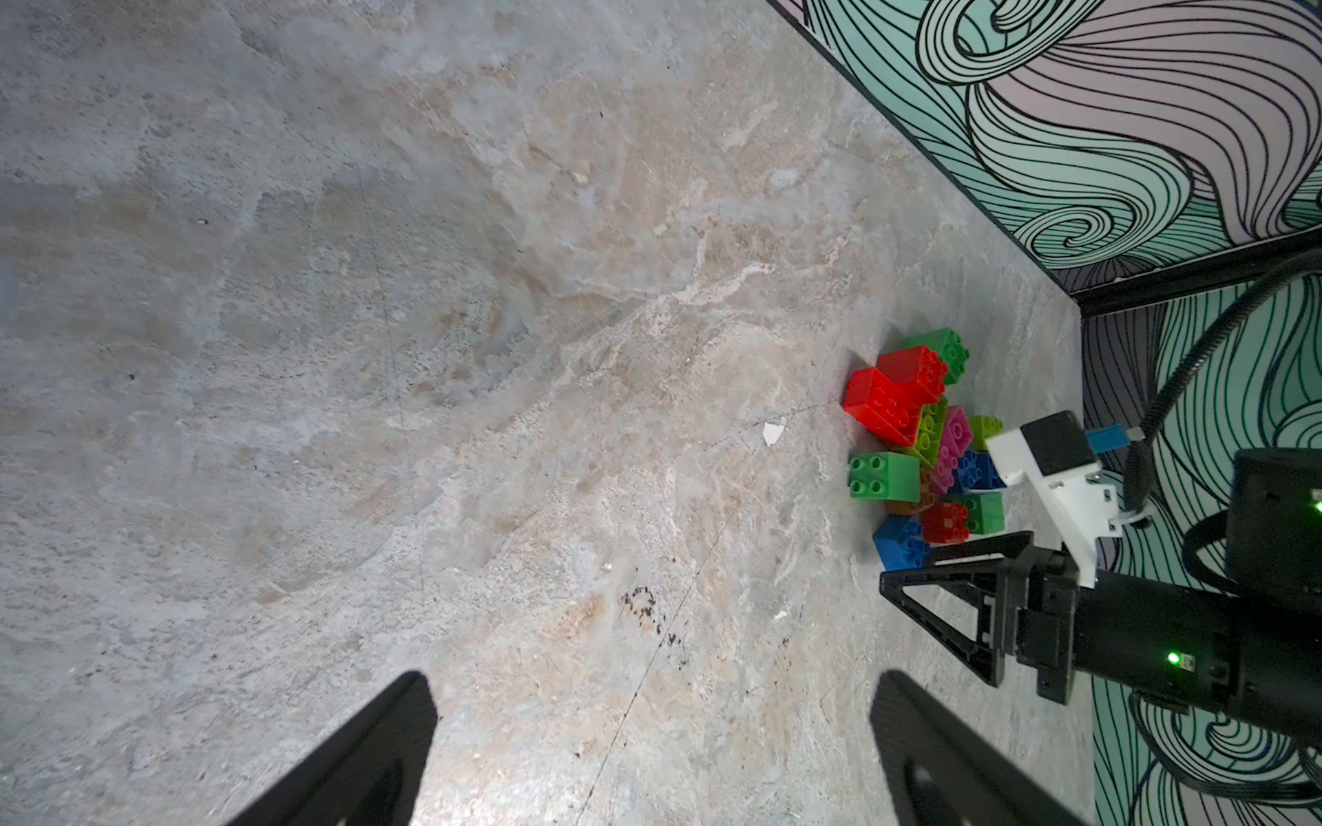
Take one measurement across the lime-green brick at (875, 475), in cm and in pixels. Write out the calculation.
True size: about 5.1 cm
Edges: (849, 474), (918, 478)
Size in the image = sqrt((918 - 849)^2 + (478 - 474)^2) = 69 px
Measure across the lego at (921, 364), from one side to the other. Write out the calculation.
True size: about 3.8 cm
Edges: (898, 388), (934, 352)
Size in the image = sqrt((934 - 898)^2 + (388 - 352)^2) = 51 px
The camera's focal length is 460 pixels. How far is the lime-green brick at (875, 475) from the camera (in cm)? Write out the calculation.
Depth = focal length * true size / size in the image = 460 * 5.1 / 69 = 34.0 cm
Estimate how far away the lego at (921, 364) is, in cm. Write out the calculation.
Depth = focal length * true size / size in the image = 460 * 3.8 / 51 = 34.3 cm
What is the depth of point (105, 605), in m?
0.149
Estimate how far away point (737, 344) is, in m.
0.310
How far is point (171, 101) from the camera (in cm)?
17.1
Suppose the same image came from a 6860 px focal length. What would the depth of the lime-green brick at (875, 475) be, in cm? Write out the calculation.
Depth = focal length * true size / size in the image = 6860 * 5.1 / 69 = 507.0 cm
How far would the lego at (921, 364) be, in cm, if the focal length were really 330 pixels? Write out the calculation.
Depth = focal length * true size / size in the image = 330 * 3.8 / 51 = 24.6 cm
